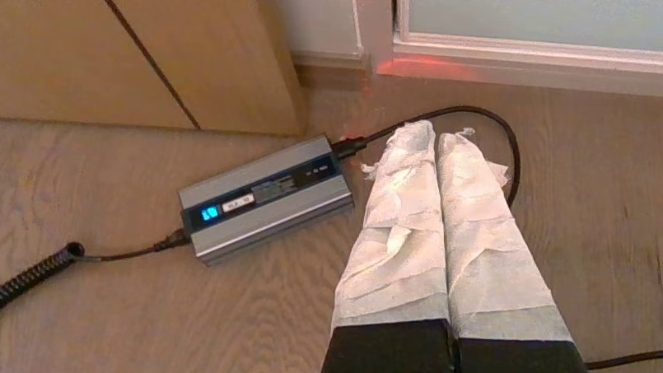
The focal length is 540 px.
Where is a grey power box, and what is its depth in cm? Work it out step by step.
Location: (284, 190)
Endpoints: (185, 230), (339, 169)
Span in pixels = √((339 - 185)² + (230 - 169)²) = 166 px
Real span ≈ 22.0 cm
Distance = focal length · real span / span in pixels = 540 · 22.0 / 166 = 71.6 cm
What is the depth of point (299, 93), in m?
0.76
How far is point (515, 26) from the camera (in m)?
0.77
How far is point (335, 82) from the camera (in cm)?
85.3
